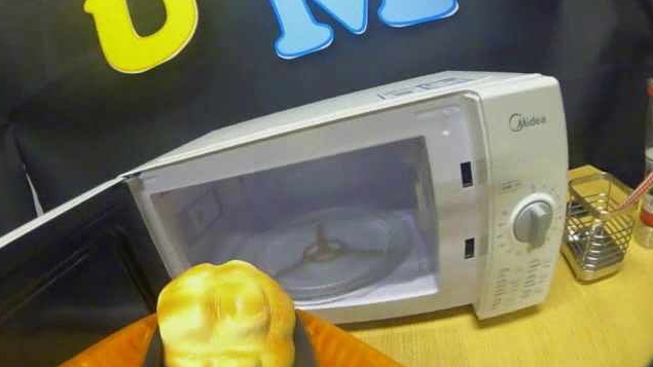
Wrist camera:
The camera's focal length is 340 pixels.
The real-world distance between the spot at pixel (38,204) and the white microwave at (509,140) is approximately 1.111m.
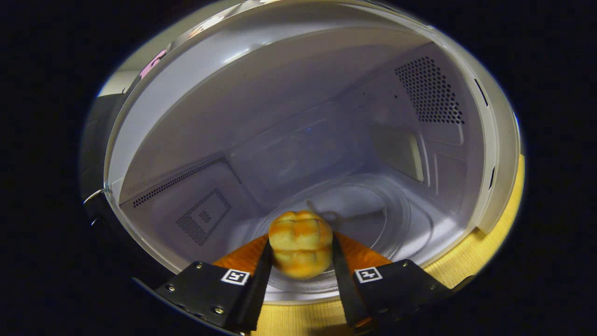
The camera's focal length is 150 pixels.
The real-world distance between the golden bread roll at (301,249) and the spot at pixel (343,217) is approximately 0.088m.
